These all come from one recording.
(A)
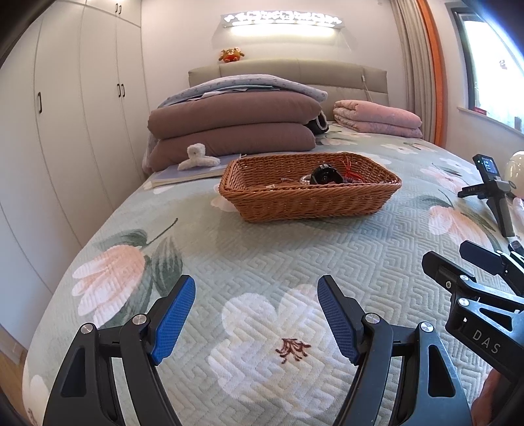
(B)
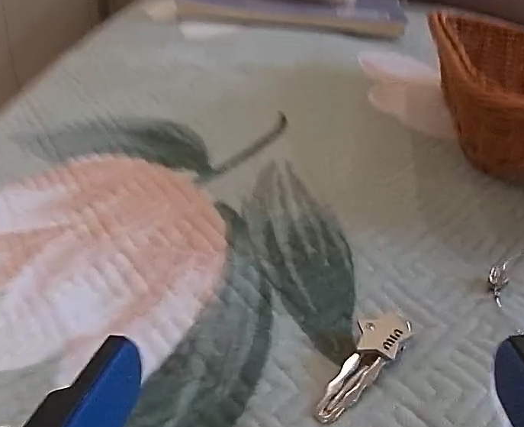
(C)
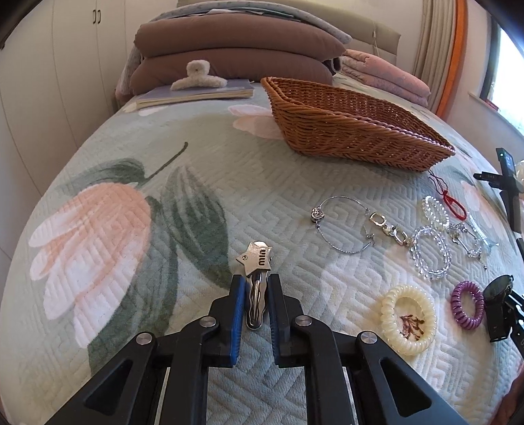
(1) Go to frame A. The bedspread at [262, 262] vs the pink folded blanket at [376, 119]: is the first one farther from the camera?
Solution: No.
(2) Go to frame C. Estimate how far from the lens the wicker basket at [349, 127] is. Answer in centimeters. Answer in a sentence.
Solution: The camera is 17.9 centimeters from the wicker basket at [349, 127].
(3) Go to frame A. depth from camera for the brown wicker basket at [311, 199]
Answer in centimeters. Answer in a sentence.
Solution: It's 27.2 centimeters away.
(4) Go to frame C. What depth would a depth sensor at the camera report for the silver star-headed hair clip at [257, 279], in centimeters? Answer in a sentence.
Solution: It's 12.0 centimeters away.
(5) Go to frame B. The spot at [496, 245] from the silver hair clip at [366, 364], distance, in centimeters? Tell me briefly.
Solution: About 10.9 centimeters.
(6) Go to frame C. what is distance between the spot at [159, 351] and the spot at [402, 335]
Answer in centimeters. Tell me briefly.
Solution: Looks like 13.6 centimeters.
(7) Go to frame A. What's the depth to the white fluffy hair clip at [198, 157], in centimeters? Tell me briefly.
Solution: 55.2 centimeters, roughly.
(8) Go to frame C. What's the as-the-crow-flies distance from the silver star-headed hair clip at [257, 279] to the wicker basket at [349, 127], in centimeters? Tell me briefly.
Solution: 16.2 centimeters or so.
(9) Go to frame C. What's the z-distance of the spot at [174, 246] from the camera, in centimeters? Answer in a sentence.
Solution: It's roughly 13.9 centimeters from the lens.
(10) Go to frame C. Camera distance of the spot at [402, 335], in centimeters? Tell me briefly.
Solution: Roughly 9.5 centimeters from the viewpoint.
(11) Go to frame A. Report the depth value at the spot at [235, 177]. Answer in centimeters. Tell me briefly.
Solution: Maybe 36.0 centimeters.
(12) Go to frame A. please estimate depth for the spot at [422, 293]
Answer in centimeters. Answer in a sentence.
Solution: It's 16.2 centimeters away.
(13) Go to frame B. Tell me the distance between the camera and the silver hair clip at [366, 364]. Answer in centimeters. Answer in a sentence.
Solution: It's 17.9 centimeters away.
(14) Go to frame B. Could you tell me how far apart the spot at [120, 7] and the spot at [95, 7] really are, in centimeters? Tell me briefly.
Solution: Estimated: 11.2 centimeters.
